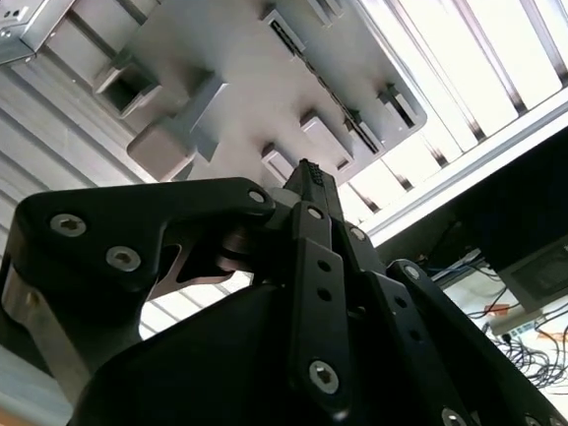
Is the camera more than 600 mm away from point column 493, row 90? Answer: no
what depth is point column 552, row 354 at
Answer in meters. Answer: 1.567
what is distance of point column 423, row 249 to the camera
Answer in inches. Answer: 57.5
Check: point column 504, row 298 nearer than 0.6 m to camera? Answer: no
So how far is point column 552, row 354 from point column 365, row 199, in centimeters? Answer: 165.3
